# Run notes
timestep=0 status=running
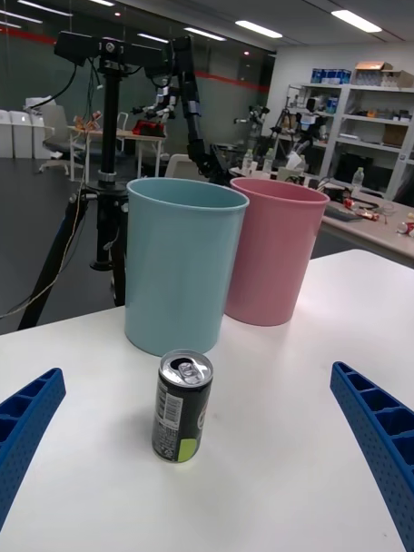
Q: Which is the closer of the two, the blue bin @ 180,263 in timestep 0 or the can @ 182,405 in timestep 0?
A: the can
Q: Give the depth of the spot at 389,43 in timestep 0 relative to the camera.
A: approximately 250.9 inches
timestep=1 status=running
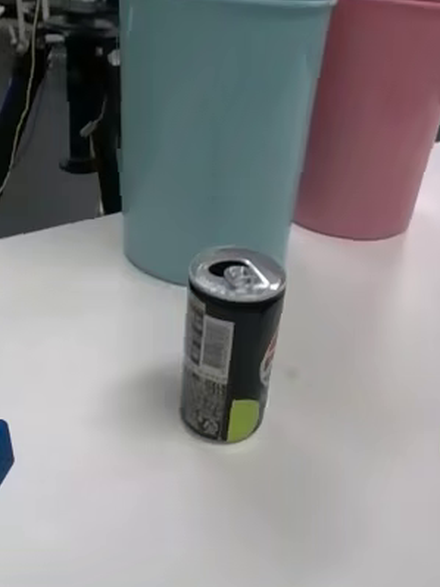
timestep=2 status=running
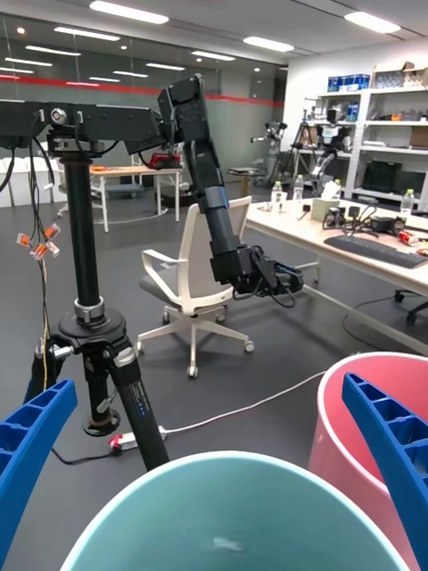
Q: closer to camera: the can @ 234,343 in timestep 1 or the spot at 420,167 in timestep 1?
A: the can @ 234,343 in timestep 1
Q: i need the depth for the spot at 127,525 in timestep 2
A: approximately 7.5 inches
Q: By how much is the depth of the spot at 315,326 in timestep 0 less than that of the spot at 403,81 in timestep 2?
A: 207.0 inches
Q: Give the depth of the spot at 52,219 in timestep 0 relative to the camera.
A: approximately 141.3 inches
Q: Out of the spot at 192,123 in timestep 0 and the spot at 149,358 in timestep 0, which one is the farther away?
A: the spot at 192,123 in timestep 0
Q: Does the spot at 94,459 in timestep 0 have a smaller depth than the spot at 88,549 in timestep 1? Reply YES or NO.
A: NO
